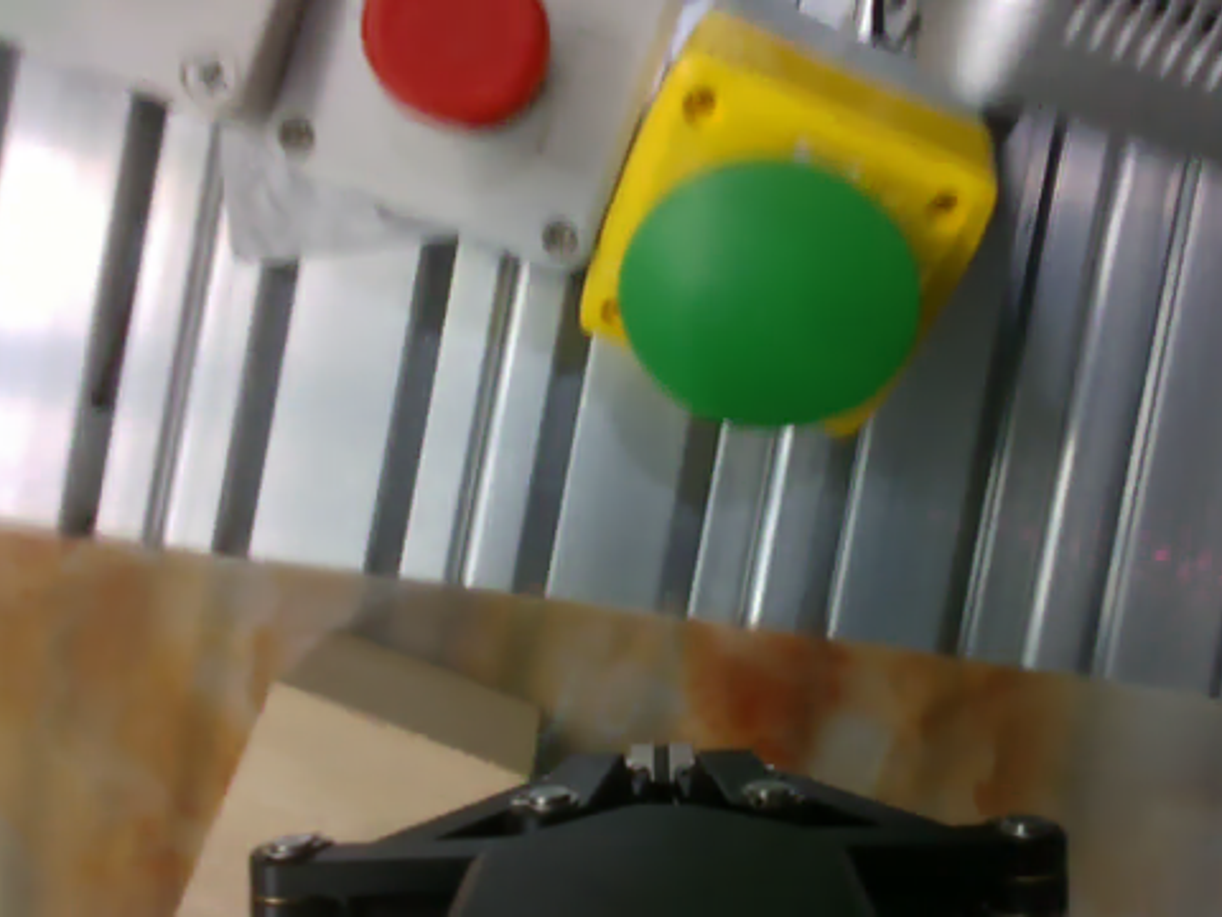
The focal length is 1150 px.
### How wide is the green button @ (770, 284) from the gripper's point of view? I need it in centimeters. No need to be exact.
6 cm

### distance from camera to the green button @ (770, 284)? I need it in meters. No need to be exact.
0.22 m

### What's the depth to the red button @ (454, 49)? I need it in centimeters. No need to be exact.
21 cm

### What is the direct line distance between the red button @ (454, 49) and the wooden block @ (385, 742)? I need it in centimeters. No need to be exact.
15 cm

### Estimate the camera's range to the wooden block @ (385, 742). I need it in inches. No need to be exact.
10 in

